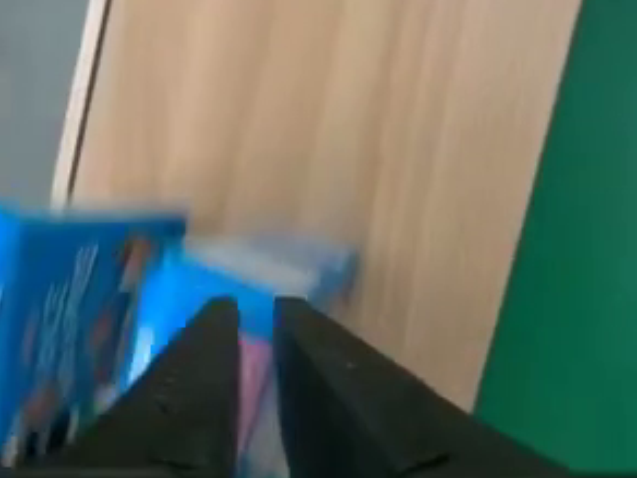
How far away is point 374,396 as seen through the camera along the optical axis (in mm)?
76

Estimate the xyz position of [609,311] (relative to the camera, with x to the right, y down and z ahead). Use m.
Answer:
(0.117, 0.029, 0.318)

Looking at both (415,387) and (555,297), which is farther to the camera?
(555,297)

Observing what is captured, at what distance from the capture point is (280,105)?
0.300 metres

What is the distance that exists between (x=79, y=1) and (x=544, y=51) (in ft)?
3.842

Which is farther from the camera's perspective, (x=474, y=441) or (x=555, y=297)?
(x=555, y=297)

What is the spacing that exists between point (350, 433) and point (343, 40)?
244 millimetres

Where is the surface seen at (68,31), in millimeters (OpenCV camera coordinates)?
(-471, -392, 1261)

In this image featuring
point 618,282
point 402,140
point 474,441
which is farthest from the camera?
point 618,282

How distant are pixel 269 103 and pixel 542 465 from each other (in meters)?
0.251

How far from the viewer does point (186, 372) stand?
78 millimetres

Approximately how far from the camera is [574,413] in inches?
12.72

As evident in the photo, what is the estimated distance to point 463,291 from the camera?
289mm

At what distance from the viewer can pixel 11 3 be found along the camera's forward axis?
1.286m

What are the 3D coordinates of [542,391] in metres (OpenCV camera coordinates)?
(0.093, 0.065, 0.325)

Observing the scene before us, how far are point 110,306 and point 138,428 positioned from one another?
20.5cm

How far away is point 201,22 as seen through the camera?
0.305 meters

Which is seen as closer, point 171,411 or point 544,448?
point 171,411

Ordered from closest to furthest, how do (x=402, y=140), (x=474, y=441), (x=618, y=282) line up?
(x=474, y=441)
(x=402, y=140)
(x=618, y=282)

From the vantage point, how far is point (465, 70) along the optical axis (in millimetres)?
283

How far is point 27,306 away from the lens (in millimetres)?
209

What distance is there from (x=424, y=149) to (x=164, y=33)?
0.125 m

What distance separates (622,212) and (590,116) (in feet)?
0.136
